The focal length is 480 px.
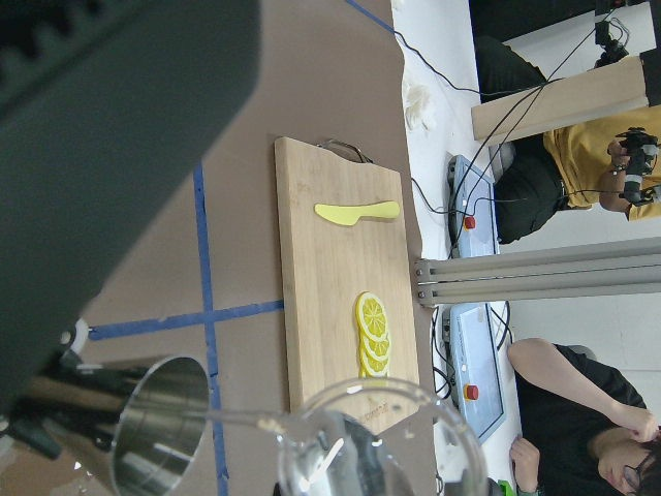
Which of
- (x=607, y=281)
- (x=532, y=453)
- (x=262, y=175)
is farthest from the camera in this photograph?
(x=532, y=453)

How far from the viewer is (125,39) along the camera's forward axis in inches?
3.76

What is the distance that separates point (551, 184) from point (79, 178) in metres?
1.600

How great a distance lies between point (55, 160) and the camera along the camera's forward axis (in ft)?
0.297

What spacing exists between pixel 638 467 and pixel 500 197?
77.4cm

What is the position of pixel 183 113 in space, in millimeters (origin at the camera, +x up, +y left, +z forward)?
(33, 36, 117)

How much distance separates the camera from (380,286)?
1.960 feet

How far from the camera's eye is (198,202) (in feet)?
1.358

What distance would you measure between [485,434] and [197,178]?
2.889ft

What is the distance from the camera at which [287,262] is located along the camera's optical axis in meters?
0.479

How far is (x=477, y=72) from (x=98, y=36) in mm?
1493

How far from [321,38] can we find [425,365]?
46.5cm

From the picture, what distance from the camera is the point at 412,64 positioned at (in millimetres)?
1038

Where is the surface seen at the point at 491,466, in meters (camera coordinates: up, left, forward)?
(-0.508, -0.368, 1.101)

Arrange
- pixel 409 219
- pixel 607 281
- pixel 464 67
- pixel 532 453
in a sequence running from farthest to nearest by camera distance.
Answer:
1. pixel 464 67
2. pixel 532 453
3. pixel 409 219
4. pixel 607 281

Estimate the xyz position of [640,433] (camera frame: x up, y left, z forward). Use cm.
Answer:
(-43.3, -71.6, 110.1)

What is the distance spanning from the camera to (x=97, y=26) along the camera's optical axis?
9.1cm

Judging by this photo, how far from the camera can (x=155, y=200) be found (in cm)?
12.2

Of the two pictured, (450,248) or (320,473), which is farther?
(450,248)

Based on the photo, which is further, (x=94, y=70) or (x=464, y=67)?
(x=464, y=67)

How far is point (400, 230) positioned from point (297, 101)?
225 mm

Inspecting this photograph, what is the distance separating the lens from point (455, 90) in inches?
48.09

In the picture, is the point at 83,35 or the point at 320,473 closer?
the point at 83,35
